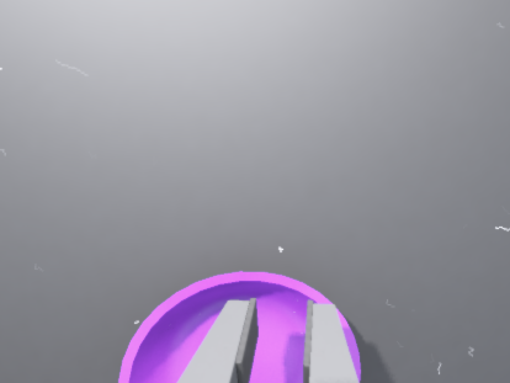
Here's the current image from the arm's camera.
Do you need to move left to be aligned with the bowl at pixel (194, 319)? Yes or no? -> yes
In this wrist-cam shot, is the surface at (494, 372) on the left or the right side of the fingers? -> right
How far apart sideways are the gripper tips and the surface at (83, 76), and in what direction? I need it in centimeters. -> left by 6.7 cm
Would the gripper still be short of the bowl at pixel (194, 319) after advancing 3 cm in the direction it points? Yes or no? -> no
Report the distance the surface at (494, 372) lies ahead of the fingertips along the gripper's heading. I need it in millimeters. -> 35 mm
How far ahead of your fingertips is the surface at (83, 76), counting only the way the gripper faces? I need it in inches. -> 1.9 in
